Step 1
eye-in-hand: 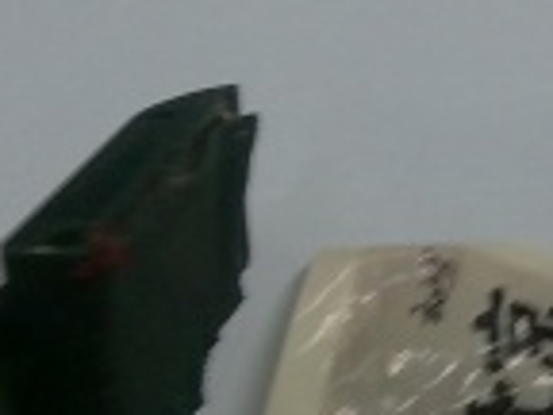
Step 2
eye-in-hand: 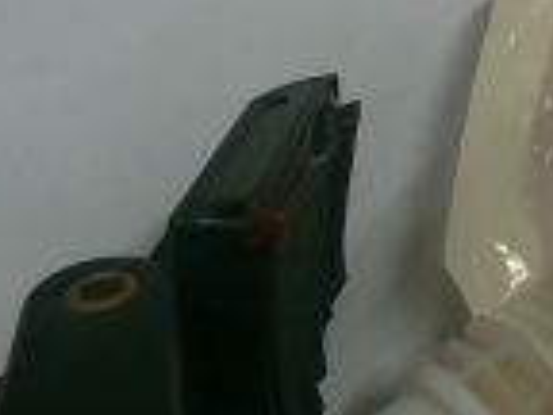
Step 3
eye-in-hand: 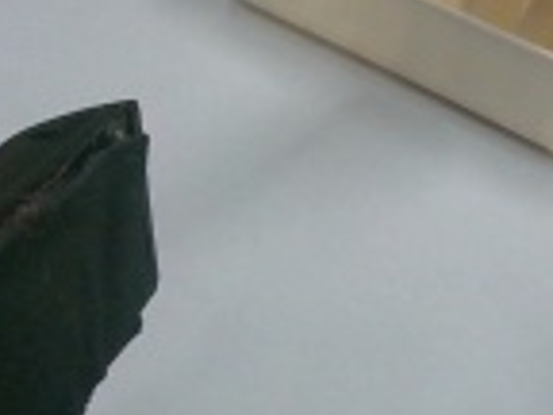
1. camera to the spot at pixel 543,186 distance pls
32.8 cm.
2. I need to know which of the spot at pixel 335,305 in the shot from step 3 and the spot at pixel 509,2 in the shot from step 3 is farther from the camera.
The spot at pixel 509,2 in the shot from step 3.
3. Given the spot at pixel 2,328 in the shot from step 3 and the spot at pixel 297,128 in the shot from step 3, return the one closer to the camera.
The spot at pixel 2,328 in the shot from step 3.
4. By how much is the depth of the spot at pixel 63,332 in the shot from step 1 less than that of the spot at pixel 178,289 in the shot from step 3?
20.5 cm.
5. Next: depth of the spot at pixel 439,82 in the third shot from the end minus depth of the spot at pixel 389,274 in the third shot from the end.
5.1 cm.
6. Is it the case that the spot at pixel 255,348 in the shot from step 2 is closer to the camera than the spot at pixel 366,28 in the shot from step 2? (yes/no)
Yes.
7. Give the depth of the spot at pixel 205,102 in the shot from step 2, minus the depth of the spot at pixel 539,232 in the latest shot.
-18.1 cm.
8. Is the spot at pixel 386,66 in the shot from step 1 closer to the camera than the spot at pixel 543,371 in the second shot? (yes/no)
No.
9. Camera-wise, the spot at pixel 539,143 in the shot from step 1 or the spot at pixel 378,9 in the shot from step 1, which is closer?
The spot at pixel 539,143 in the shot from step 1.
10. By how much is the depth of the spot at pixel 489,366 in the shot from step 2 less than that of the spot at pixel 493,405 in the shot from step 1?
5.2 cm.
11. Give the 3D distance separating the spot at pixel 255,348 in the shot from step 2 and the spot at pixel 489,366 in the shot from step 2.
3.0 cm.
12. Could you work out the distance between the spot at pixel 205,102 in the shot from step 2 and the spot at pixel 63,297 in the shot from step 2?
6.1 cm.
